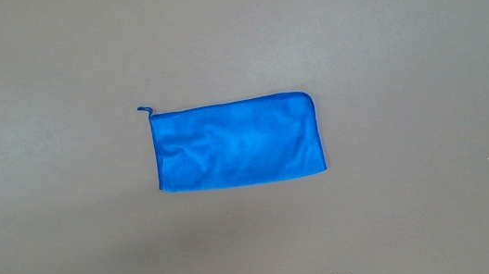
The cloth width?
15 cm.

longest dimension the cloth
29 cm.

